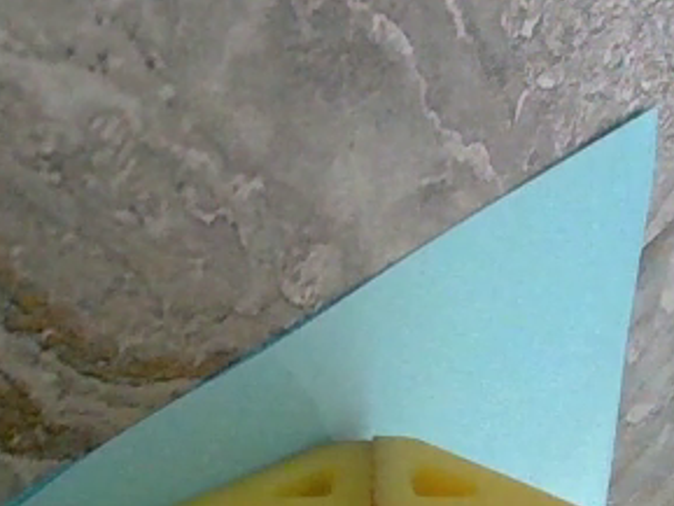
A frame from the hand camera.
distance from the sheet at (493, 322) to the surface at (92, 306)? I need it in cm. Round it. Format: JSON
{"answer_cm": 6}
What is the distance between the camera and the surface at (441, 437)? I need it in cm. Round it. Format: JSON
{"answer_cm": 11}
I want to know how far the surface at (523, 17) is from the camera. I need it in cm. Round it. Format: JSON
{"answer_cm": 9}
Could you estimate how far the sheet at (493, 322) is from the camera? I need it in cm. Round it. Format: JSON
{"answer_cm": 11}
